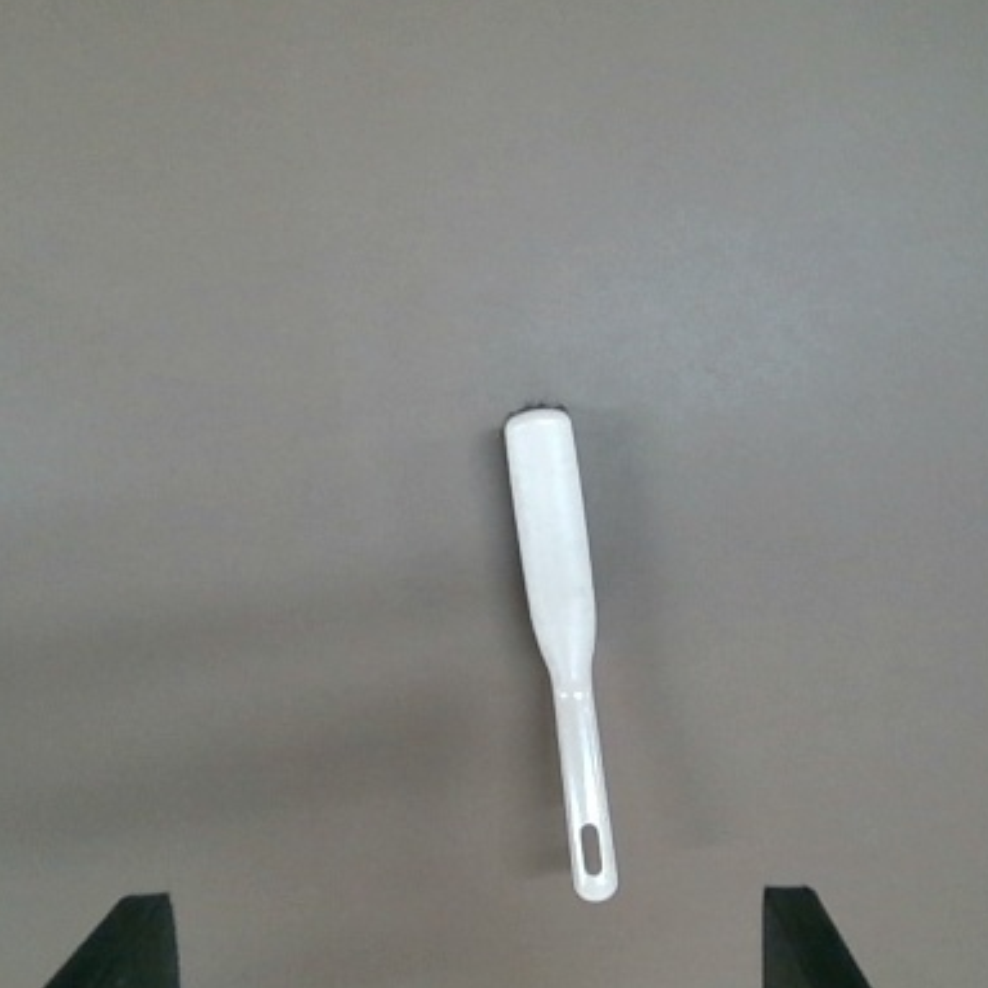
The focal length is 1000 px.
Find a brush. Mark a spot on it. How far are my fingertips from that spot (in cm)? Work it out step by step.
Where the fingertips would meet: at (470, 907), depth ~ 16.4 cm
Brush: at (559, 598), depth ~ 56.7 cm
Ahead = object depth - fingertip depth = 56.7 - 16.4 = 40.3 cm
Right of the fingertips ~ 2.4 cm
Down from the fingertips ~ -2.9 cm
Total distance = sqrt(ahead**2 + right**2 + down**2) = sqrt(40.3**2 + 2.4**2 + (-2.9)**2) = 40.5 cm
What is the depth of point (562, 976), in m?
0.64
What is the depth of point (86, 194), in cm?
58.9
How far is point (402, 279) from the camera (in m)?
0.59
